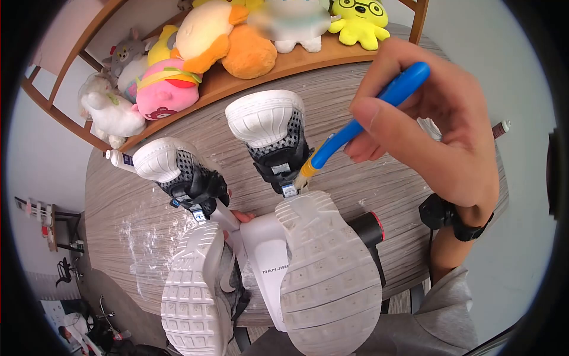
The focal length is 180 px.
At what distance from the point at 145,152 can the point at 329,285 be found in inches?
7.77

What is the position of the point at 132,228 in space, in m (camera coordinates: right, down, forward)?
(-0.470, 0.164, 0.395)

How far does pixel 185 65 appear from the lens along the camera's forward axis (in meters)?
0.291

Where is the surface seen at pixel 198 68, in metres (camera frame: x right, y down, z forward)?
(-0.174, -0.214, 0.290)

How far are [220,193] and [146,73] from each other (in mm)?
346

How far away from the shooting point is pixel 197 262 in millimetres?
163

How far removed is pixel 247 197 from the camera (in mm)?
362

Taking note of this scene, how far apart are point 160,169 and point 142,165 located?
0.069ft

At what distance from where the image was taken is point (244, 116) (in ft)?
0.439

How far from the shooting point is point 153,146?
0.142 m

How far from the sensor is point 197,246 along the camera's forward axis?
7.13 inches

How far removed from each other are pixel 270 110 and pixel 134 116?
419 mm

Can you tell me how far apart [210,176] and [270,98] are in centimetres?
13.4

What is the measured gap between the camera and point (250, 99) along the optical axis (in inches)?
5.19

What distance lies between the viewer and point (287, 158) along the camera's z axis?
186 mm

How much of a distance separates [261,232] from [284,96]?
0.212 metres

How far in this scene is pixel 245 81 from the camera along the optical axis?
369 millimetres

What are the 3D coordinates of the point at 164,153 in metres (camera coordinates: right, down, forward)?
(-0.117, -0.021, 0.149)
